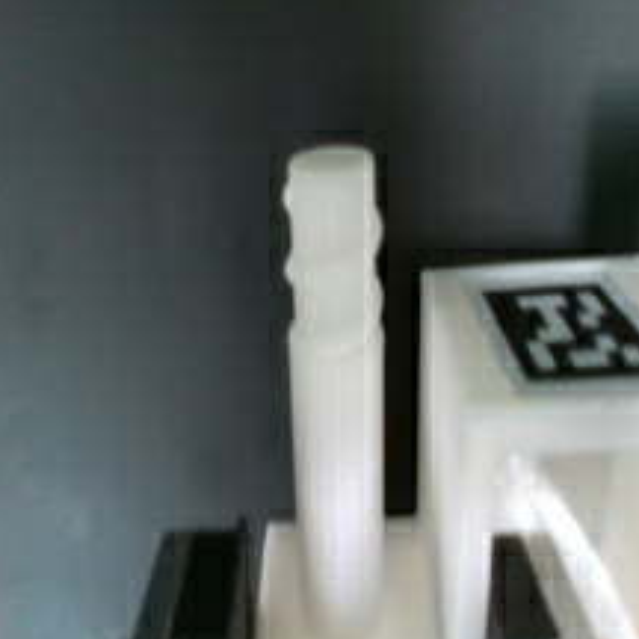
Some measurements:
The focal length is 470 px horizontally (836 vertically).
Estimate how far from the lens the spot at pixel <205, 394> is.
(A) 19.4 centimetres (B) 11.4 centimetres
(B) 11.4 centimetres
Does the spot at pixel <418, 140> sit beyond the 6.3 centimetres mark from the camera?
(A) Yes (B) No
(A) Yes
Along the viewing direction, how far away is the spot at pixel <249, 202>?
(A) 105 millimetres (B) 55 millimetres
(A) 105 millimetres
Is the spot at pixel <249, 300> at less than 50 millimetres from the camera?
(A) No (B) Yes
(A) No
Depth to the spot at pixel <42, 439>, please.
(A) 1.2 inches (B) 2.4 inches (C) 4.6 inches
(C) 4.6 inches
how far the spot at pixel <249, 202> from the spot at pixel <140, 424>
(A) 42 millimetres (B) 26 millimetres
(A) 42 millimetres
